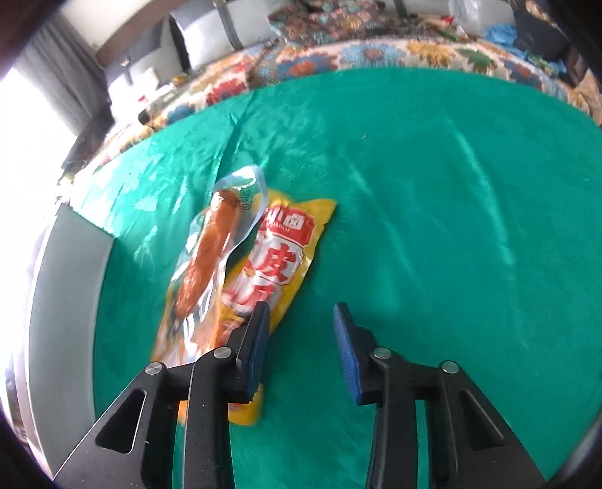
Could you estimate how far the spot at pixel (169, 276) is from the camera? 178 mm
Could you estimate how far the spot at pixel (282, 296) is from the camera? 127 mm
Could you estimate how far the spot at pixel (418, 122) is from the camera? 167 mm
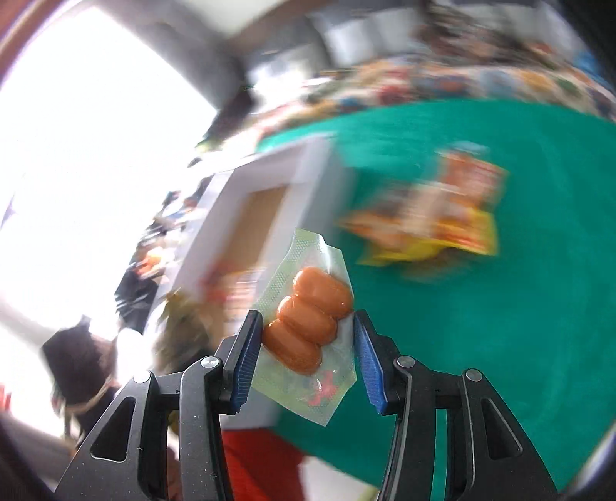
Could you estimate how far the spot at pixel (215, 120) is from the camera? 1378 mm
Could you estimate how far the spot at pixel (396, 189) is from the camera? 349 mm
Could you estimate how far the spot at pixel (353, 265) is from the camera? 339 mm
